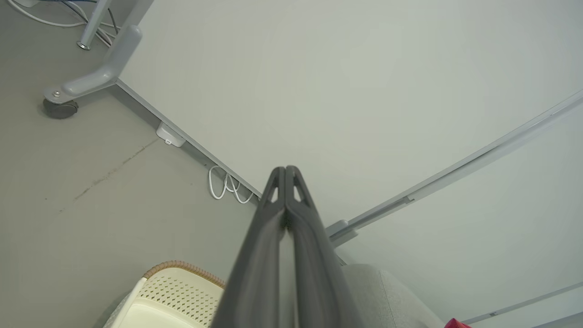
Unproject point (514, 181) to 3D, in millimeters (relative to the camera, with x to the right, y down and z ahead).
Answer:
(829, 94, 797)

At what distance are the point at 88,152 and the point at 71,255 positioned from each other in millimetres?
262

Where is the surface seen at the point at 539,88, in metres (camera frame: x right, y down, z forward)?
(0.731, -0.203, 0.620)

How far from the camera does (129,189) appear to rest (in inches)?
23.10

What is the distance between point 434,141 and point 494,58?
0.28m

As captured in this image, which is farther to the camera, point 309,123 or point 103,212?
point 309,123

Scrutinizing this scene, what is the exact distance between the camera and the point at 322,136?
744 millimetres

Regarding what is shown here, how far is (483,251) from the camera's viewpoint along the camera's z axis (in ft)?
3.33

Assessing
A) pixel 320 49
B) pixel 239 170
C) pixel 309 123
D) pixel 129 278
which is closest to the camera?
pixel 129 278

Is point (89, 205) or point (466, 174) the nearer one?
point (89, 205)

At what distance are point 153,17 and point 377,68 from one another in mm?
624

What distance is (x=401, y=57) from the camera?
607mm

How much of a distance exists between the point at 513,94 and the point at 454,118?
6.79 inches

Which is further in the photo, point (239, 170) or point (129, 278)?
point (239, 170)

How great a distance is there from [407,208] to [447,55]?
57.4 centimetres

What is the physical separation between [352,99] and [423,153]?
12.81 inches

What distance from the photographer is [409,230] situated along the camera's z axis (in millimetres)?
965

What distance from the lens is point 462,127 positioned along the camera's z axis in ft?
2.31

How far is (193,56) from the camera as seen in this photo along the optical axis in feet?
2.06

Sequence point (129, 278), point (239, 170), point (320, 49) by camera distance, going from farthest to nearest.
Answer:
point (239, 170), point (320, 49), point (129, 278)

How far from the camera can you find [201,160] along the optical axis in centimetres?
85.8

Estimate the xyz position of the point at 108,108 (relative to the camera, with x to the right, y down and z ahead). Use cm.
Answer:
(-56.8, -15.1, 67.5)

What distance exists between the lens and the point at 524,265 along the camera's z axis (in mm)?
1057
